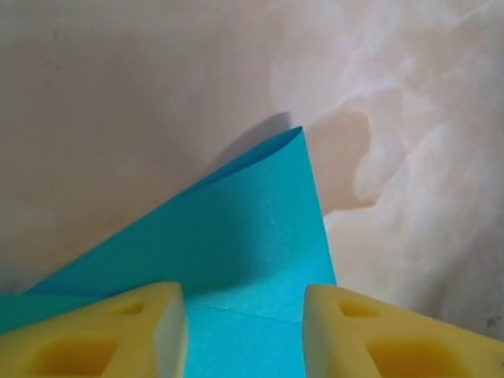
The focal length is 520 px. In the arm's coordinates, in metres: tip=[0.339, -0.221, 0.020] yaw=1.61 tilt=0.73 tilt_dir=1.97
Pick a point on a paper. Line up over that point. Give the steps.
Paper: at (238, 238)
Where the gripper would land: (222, 293)
Offset right in the image ~ 0.003 m
Offset up in the image ~ 0.011 m
Image right, in the arm's axes = (cos(yaw), sin(yaw)) = (cos(1.61), sin(1.61)) = (-0.039, 0.999)
Image up, in the arm's axes = (-sin(yaw), cos(yaw)) = (-0.999, -0.039)
Move = offset right * image right + offset up * image up = 0.003 * (-0.039, 0.999) + 0.011 * (-0.999, -0.039) = (-0.011, 0.003) m
Target = tip + move = (0.339, -0.221) + (-0.011, 0.003) = (0.328, -0.218) m
Length of the move = sqrt((-0.011)**2 + 0.003**2) = 0.011 m
Lined up to begin with (within 0.02 m)? 0.011 < 0.02, so yes
